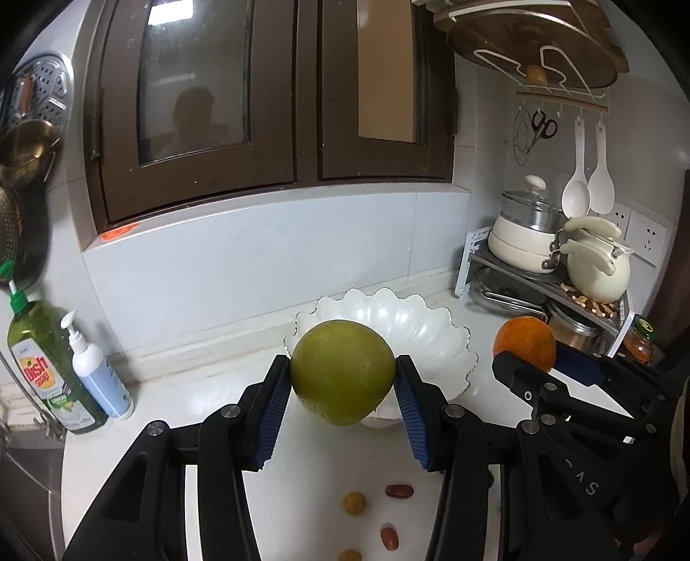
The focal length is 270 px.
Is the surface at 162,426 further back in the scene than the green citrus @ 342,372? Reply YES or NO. NO.
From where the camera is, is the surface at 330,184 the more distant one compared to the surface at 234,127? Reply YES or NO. YES.
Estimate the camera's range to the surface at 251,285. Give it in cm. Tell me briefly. Depth: 40.9 cm.
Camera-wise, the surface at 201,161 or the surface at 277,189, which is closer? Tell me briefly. It looks like the surface at 201,161 is nearer.
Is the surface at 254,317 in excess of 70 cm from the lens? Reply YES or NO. NO.
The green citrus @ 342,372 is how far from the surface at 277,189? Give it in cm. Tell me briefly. They're about 39.7 cm apart.
